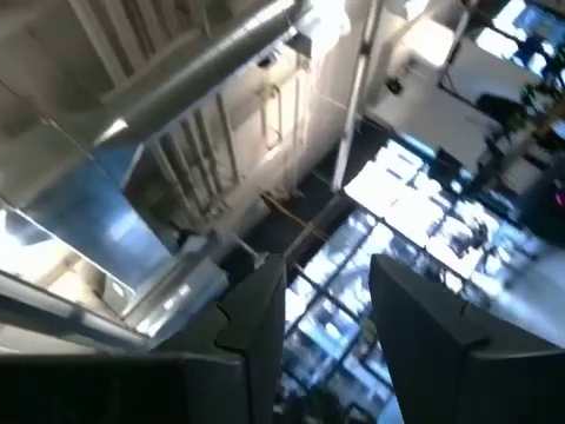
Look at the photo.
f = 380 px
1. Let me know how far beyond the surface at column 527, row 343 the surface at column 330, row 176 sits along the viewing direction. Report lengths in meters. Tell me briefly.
About 5.0 m further away.
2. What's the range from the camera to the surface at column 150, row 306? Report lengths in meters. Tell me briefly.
Around 3.7 m.
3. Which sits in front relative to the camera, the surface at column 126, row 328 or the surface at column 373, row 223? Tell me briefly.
The surface at column 126, row 328 sits closer.
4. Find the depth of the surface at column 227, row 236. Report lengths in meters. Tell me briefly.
Close to 4.5 m.
